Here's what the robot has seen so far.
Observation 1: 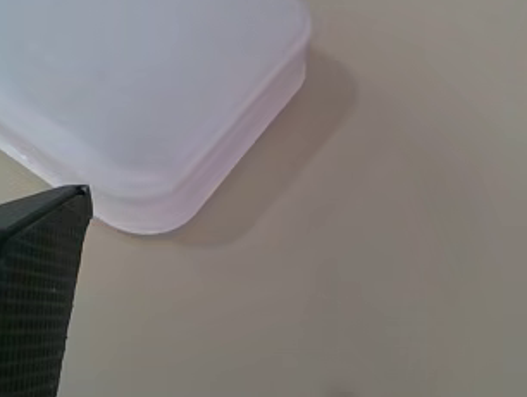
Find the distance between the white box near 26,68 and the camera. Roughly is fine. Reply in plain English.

The white box near 26,68 sits about 16 cm away.

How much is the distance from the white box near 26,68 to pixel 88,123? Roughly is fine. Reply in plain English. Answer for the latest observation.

Roughly 2 cm.

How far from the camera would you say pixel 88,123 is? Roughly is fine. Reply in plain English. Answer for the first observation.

Its depth is about 16 cm.

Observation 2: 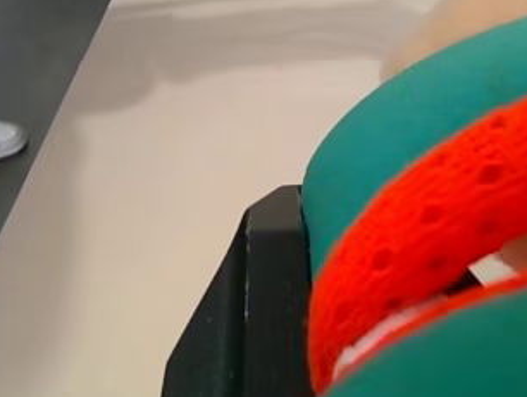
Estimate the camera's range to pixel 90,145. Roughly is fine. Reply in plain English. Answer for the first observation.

About 15 cm.

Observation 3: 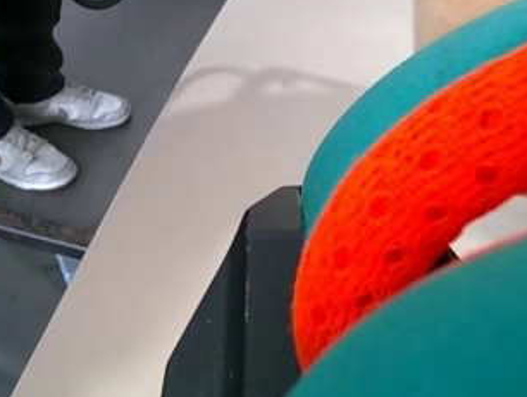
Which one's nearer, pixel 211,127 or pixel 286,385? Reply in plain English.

That would be pixel 286,385.

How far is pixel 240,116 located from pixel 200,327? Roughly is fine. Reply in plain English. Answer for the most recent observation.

I get 34 cm.

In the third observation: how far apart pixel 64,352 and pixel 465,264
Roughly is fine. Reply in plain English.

Straight line: 32 cm.

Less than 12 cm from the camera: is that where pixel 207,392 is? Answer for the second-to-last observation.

Yes.

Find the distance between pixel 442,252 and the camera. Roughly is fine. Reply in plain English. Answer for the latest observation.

That's 6 cm.

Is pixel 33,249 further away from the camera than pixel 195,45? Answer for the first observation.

No.

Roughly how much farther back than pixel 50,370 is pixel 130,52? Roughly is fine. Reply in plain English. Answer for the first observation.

Pixel 130,52 sits 8 cm further back.

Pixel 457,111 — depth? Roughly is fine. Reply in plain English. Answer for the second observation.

Close to 6 cm.

